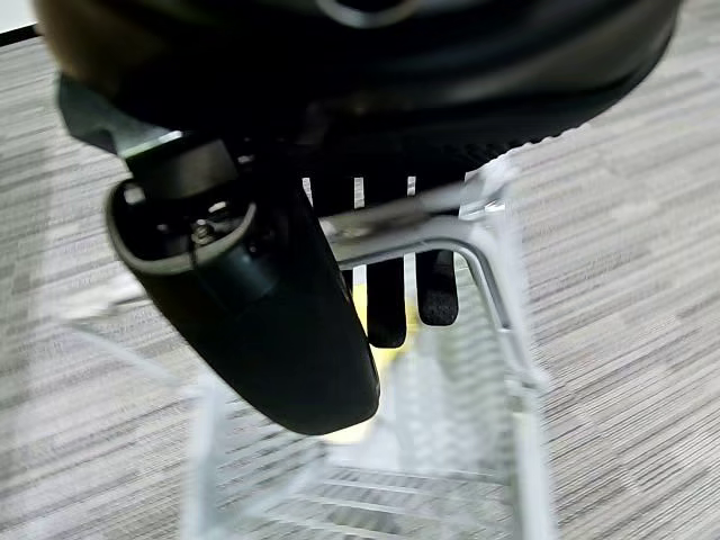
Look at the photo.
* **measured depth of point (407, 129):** 5 cm
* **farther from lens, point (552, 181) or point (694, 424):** point (552, 181)
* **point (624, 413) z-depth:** 55 cm
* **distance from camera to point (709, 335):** 61 cm
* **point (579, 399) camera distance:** 57 cm
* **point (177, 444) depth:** 56 cm
